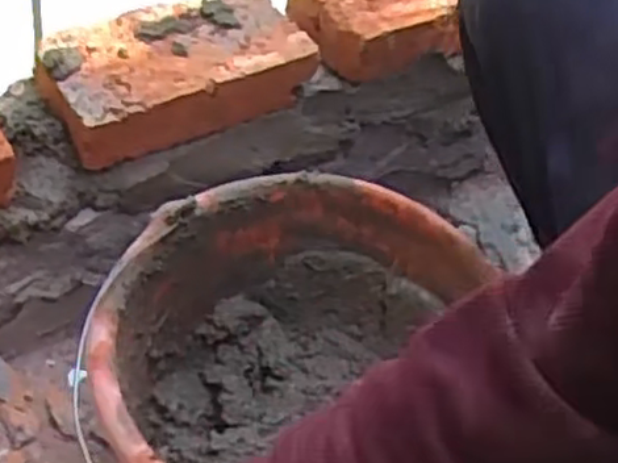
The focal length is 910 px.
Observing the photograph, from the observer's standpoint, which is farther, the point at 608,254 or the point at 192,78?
the point at 192,78

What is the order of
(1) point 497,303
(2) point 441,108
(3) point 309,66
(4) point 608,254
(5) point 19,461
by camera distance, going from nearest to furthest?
(4) point 608,254
(1) point 497,303
(5) point 19,461
(3) point 309,66
(2) point 441,108

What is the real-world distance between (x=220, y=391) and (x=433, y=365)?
0.994ft

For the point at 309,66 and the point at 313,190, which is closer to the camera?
the point at 313,190

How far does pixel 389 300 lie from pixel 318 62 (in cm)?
18.5

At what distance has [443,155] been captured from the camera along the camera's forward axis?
31.77 inches

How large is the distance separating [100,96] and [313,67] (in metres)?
0.167

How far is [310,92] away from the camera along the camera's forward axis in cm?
68.2

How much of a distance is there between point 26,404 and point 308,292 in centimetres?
20.7

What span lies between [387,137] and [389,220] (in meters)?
0.169

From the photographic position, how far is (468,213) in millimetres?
824

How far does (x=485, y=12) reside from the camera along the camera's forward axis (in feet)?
1.549

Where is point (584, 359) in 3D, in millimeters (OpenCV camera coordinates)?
(82, 38, 288)

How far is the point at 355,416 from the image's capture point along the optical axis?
0.332 meters

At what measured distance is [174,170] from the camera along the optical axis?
2.087 feet

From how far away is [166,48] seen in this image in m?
0.626

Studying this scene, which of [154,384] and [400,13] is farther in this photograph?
[400,13]

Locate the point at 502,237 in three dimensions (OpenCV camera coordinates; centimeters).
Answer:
(16.5, 0.4, 81.6)

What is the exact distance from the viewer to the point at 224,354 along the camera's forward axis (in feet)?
2.020

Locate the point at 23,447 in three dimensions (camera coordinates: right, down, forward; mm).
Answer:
(-189, 143, 591)

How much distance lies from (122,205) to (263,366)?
14.5 cm

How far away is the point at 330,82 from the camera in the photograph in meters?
0.692

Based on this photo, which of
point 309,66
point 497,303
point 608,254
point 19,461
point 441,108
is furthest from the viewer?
point 441,108
